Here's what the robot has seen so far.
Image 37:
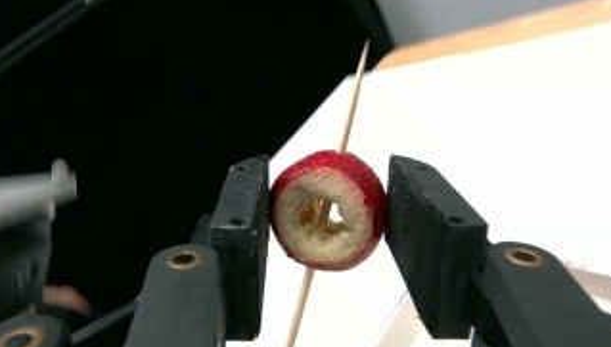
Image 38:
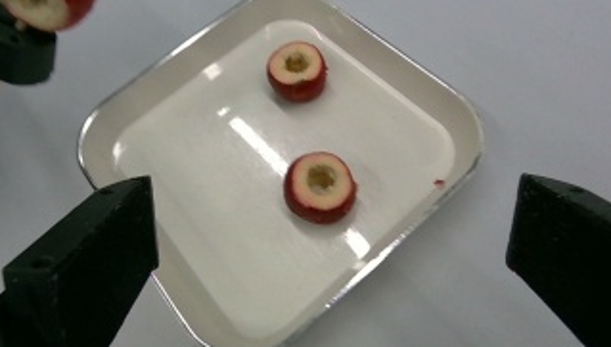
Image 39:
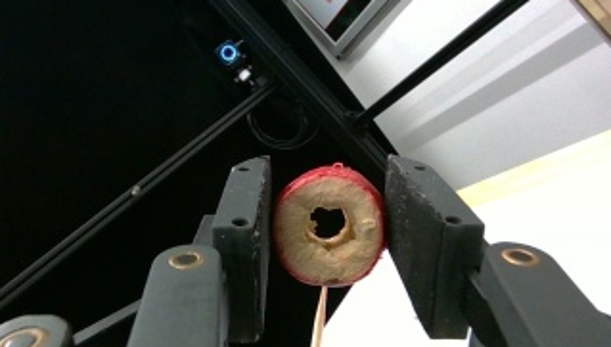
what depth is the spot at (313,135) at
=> roughly 164.0 cm
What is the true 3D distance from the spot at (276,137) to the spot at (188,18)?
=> roughly 54.5 cm
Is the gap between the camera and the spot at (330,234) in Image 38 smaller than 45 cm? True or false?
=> true
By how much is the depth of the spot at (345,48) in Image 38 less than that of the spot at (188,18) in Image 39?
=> 128.5 cm
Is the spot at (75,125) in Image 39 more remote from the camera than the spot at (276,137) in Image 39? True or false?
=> false
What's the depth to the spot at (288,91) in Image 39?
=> roughly 160.1 cm
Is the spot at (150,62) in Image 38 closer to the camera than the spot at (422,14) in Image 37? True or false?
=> true
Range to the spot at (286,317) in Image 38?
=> roughly 16.9 cm
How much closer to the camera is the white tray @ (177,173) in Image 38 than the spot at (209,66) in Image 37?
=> 116.6 cm
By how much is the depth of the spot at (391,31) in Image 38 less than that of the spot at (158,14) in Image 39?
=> 124.3 cm
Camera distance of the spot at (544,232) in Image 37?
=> roughly 23.5 cm
